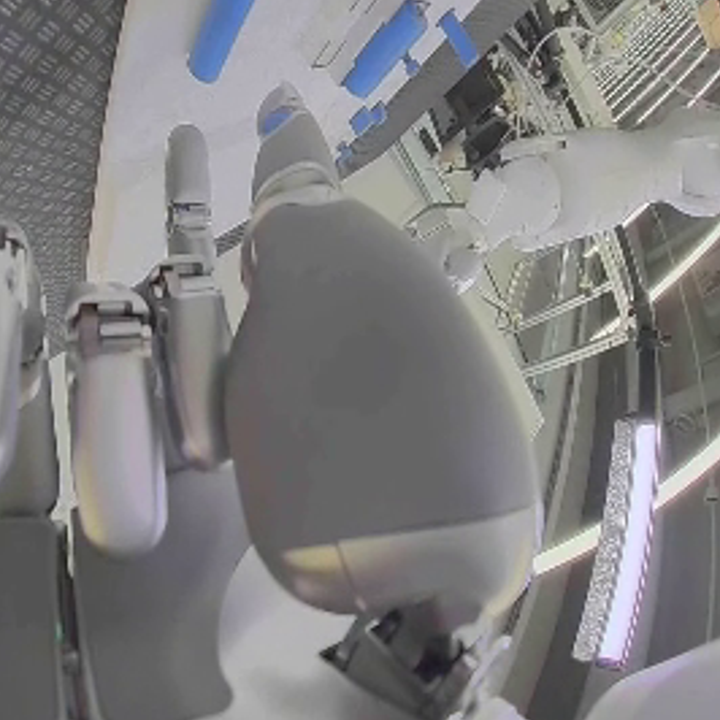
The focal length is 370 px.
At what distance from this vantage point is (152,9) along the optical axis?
8.0cm

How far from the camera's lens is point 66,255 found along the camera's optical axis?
0.578 feet

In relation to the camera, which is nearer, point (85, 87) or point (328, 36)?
point (85, 87)

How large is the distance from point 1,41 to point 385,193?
1290mm

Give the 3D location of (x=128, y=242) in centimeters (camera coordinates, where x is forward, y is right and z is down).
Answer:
(22.8, -17.1, -6.5)

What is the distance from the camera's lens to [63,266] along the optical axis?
0.605 feet

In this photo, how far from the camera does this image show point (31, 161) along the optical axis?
0.094 metres

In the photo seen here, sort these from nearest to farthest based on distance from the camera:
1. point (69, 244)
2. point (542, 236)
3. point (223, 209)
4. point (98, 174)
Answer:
point (98, 174) → point (69, 244) → point (223, 209) → point (542, 236)

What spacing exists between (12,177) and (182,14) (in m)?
0.091

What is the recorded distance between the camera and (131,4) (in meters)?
0.072

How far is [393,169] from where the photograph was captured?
1260mm

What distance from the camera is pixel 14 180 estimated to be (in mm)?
94

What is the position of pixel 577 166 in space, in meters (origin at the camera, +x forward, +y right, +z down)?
(0.398, 0.282, -0.168)

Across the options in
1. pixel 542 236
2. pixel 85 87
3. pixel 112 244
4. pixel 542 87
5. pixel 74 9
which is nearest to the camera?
pixel 74 9

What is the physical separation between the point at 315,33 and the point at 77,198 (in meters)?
0.149

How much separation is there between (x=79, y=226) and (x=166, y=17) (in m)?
0.129

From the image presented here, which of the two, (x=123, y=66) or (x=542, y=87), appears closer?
(x=123, y=66)

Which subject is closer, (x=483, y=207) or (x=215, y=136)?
(x=215, y=136)

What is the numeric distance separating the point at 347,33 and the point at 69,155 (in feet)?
0.507

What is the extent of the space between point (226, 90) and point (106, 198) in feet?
0.277

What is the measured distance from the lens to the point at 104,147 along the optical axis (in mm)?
121

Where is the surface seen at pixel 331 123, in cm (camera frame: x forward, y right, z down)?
(30.6, -2.0, -17.3)

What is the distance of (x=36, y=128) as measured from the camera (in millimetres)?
85
